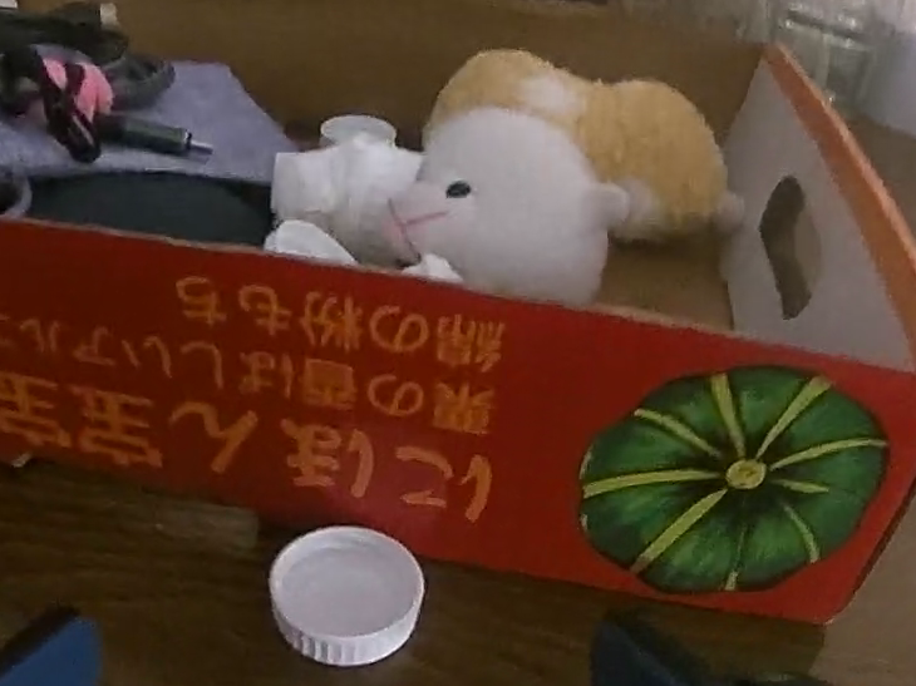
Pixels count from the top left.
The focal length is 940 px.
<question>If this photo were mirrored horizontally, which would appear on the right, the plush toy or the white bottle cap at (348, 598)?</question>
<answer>the white bottle cap</answer>
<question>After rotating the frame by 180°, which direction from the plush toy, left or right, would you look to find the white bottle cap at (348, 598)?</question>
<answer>right</answer>
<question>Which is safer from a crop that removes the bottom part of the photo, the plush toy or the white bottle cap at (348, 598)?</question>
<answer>the plush toy</answer>
